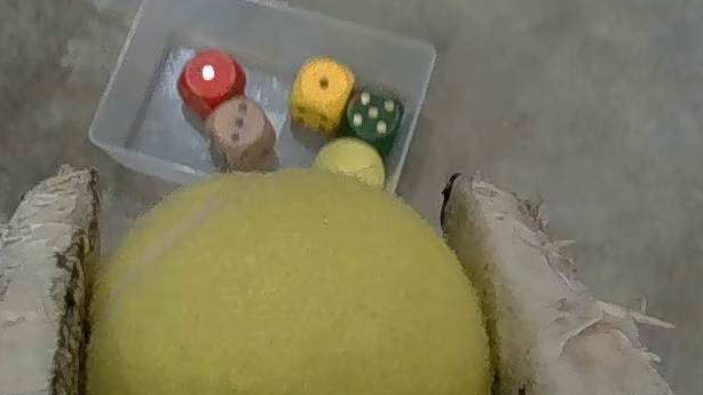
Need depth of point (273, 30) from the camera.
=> 67.9 centimeters
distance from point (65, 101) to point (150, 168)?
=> 12.3 centimeters
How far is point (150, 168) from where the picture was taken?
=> 65.8 centimeters
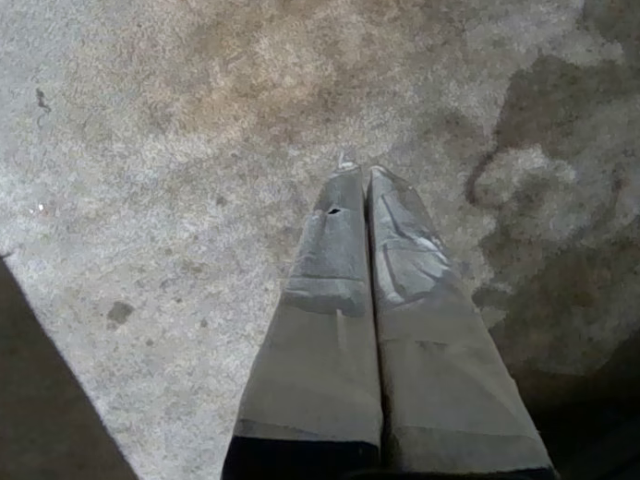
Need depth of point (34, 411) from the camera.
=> 55.3 centimeters
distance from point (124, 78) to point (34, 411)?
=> 32.1 centimeters
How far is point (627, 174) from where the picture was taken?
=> 48.6 centimeters
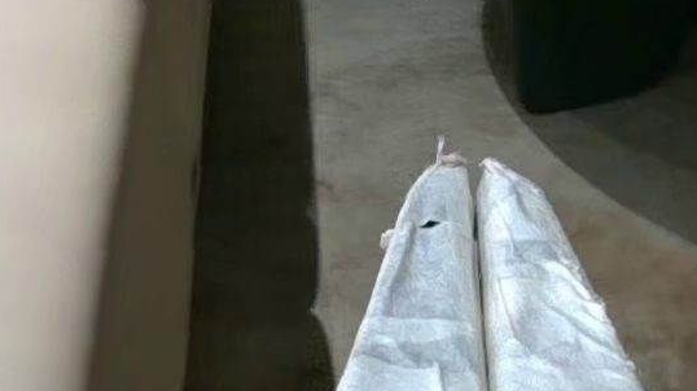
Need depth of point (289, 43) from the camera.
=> 131.9 centimeters
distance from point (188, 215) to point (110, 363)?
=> 34.2 centimeters
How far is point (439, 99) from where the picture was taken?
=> 119.9 centimeters
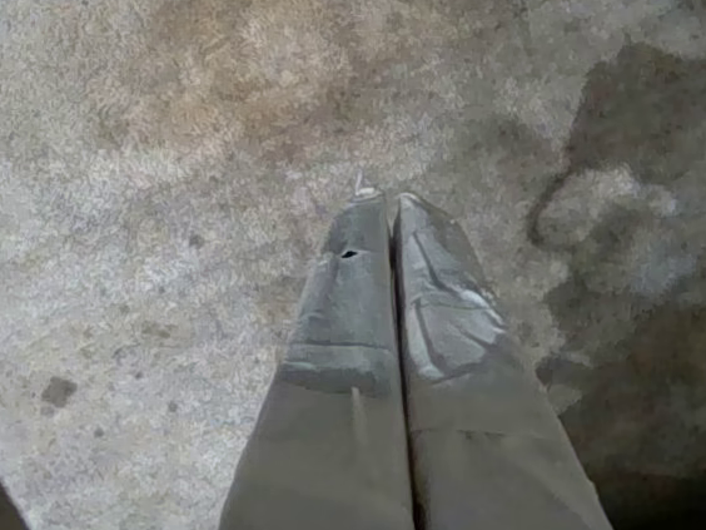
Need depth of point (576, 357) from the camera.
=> 51.7 centimeters
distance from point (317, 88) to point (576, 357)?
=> 23.3 centimeters
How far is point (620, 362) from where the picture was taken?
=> 51.8 centimeters
